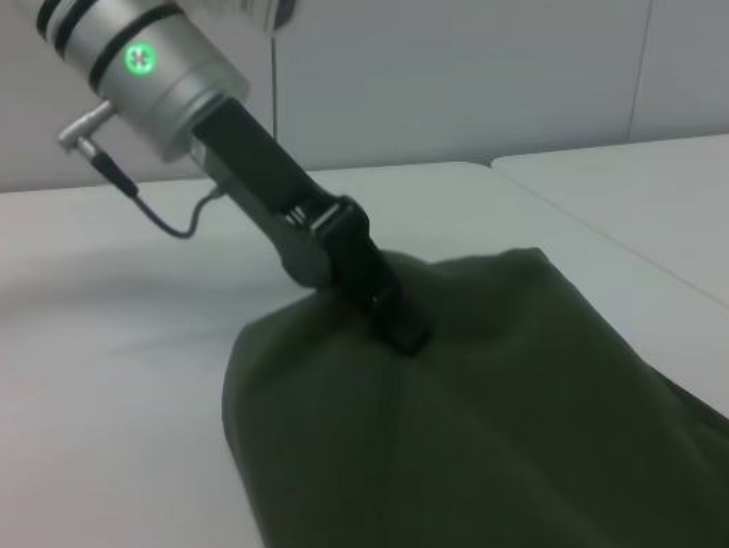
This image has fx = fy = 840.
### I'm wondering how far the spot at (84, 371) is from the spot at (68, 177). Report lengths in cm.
32.6 cm

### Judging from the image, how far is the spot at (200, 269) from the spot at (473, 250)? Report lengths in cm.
20.2 cm

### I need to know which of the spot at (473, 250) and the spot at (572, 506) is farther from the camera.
The spot at (473, 250)

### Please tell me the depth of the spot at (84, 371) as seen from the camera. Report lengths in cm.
46.7 cm

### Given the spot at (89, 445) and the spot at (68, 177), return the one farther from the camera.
The spot at (68, 177)

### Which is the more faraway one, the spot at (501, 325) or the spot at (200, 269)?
The spot at (200, 269)

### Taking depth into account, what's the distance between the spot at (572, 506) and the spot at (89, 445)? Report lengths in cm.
22.4 cm

